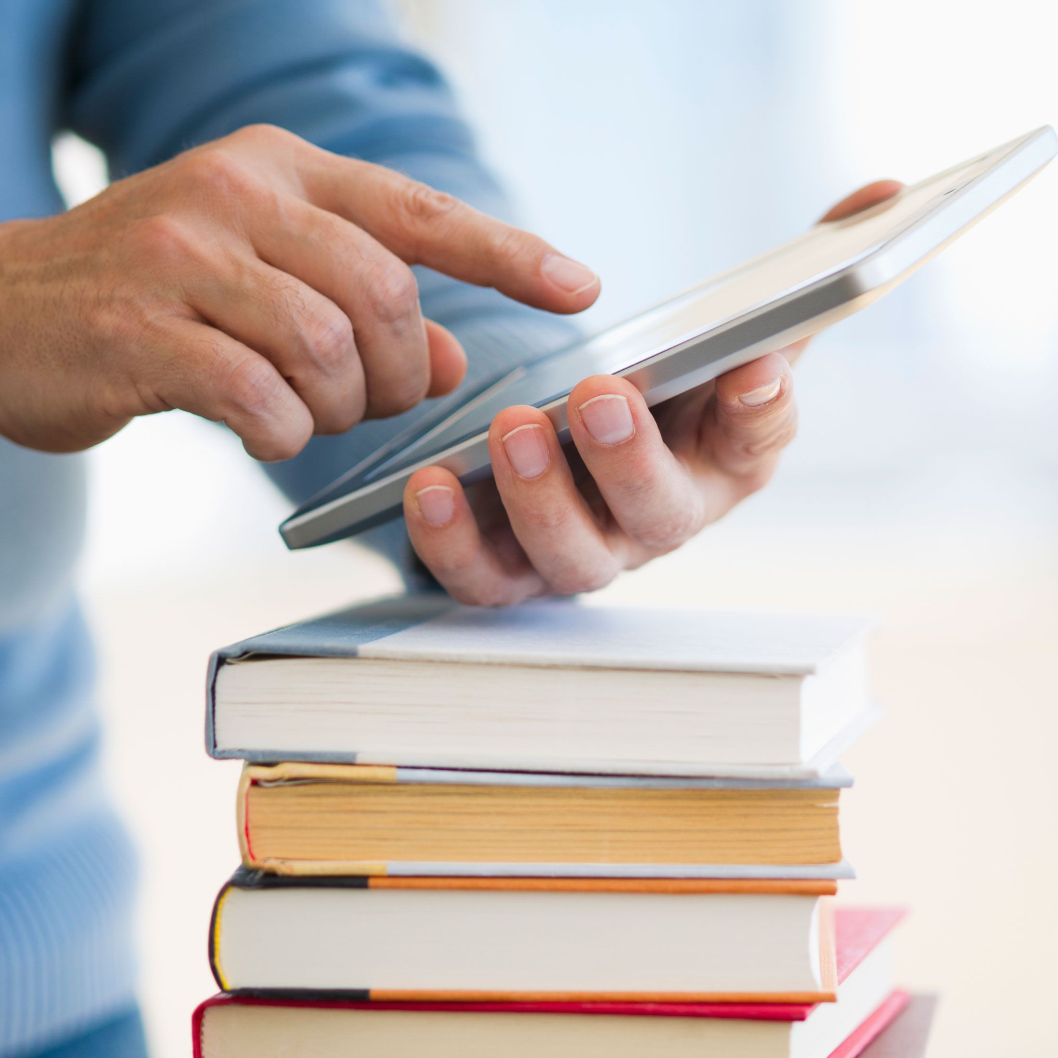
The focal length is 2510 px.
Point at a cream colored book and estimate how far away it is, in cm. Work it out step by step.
Location: (533, 824)
Endpoints: (237, 818), (834, 830)
Size in the image = √((834 − 237)² + (830 − 818)²) = 597 px
True size ≈ 14.7 cm
Distance from the camera = focal length × true size / size in the image = 2510 × 14.7 / 597 = 61.8 cm
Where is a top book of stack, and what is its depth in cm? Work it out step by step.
Location: (548, 691)
Endpoints: (207, 686), (866, 691)
Size in the image = √((866 − 207)² + (691 − 686)²) = 659 px
True size ≈ 16.2 cm
Distance from the camera = focal length × true size / size in the image = 2510 × 16.2 / 659 = 61.7 cm
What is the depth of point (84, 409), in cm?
69.7
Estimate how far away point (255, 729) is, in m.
0.624
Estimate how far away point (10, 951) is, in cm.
88.1
